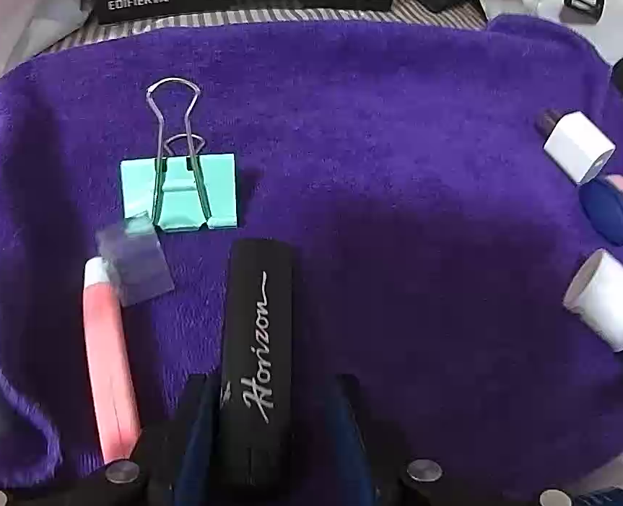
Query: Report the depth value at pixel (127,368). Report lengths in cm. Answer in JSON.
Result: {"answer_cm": 11.4}
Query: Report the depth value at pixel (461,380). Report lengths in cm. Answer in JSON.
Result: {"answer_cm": 14.0}
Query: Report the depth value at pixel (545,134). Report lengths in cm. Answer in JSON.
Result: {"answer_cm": 22.1}
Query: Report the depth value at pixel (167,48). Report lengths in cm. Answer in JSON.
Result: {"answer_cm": 17.7}
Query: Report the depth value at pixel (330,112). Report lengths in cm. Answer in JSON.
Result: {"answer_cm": 20.4}
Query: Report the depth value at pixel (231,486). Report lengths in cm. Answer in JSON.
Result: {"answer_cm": 10.5}
